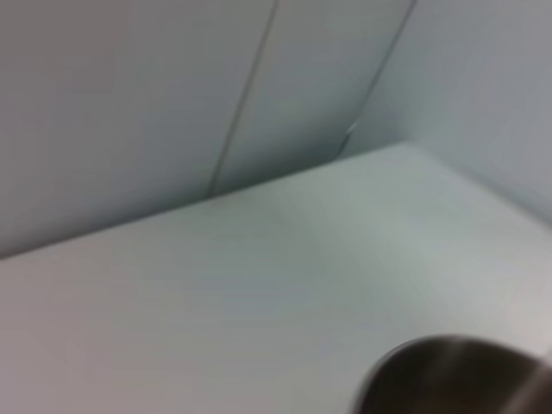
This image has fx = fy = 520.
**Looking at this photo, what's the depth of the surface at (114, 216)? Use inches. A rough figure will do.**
Maybe 15 in.

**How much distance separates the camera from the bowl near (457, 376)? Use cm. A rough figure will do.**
Its depth is about 26 cm.

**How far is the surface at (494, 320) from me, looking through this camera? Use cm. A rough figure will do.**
The surface at (494, 320) sits about 43 cm away.

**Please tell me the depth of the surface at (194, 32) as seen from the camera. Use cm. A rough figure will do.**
34 cm, roughly.

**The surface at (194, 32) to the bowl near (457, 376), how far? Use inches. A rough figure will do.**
Looks like 10 in.

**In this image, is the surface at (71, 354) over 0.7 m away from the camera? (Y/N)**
N

